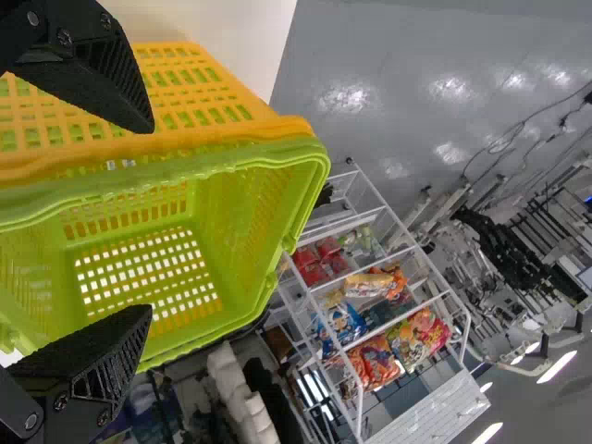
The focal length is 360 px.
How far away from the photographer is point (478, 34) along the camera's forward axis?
1.85 meters

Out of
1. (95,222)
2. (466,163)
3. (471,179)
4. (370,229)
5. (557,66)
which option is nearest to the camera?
(95,222)

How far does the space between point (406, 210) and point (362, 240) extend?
1.65 meters

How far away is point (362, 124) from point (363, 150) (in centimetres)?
26.0

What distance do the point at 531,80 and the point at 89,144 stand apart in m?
3.15

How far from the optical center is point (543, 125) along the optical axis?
349.8cm

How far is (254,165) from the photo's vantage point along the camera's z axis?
24.9 centimetres

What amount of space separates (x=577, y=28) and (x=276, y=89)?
7.152 ft

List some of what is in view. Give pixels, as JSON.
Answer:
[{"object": "white rack", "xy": [404, 258]}]

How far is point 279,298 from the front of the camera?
3640 mm

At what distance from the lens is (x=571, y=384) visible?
5.53 metres

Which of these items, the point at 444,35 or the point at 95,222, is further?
the point at 444,35

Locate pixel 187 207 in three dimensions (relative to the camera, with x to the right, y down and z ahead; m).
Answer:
(-0.165, -0.017, 0.557)

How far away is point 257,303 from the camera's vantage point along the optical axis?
1.649 feet

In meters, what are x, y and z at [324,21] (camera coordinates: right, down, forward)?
(0.106, -0.723, 1.326)

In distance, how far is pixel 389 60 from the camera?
167.3 cm

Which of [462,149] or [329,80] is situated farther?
[462,149]

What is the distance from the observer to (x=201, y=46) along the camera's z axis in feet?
1.21
